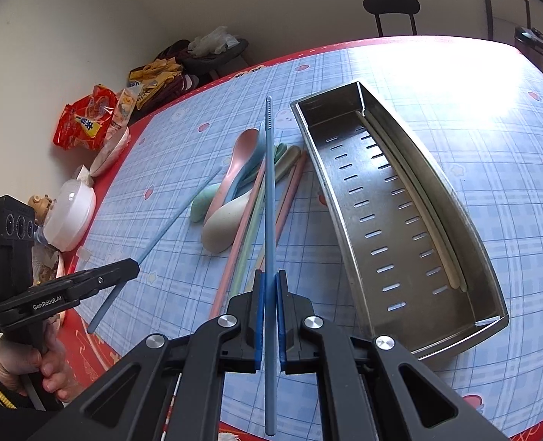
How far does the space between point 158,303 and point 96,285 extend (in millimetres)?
108

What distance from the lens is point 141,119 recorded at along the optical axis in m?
0.671

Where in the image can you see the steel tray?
(471, 230)

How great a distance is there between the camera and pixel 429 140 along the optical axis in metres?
0.194

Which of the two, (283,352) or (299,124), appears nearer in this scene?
(283,352)

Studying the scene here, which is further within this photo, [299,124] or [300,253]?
[299,124]

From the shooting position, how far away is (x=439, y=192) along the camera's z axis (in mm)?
140

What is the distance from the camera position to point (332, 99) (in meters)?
0.244

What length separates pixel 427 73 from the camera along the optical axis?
23.8 centimetres

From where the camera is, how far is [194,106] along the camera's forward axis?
48.1 centimetres

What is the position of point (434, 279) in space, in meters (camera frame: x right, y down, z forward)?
(0.122, 0.044, 0.139)

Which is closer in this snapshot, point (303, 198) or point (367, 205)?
point (367, 205)

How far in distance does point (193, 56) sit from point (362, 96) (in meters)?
0.938

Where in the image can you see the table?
[479, 146]

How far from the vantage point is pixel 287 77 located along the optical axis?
0.371 metres

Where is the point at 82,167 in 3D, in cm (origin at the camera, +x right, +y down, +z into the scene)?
(-60.3, -16.5, 54.4)

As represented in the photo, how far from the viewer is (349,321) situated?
157 millimetres

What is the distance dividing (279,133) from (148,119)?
1.869 feet

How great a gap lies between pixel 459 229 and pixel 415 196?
6.0 cm
